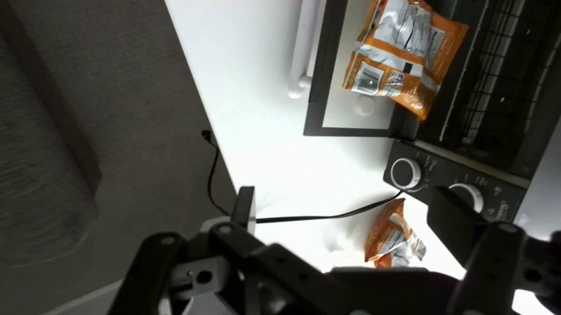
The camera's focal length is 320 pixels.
Give me the range from the camera to the surface at 116,162. Roughly is fine.
Answer:
It's roughly 113 centimetres from the lens.
Give me the range from the camera to the surface at 355,210. Roughly is fine.
Answer:
It's roughly 53 centimetres from the lens.
Give me the range from the camera to the surface at 121,260. Roughly is fine.
Answer:
It's roughly 130 centimetres from the lens.
Give me the range from the camera to the surface at 233,114. Roughly is fine.
Answer:
It's roughly 41 centimetres from the lens.
Give me the range from the camera to the surface at 357,247. Roughly is fine.
Answer:
It's roughly 57 centimetres from the lens.
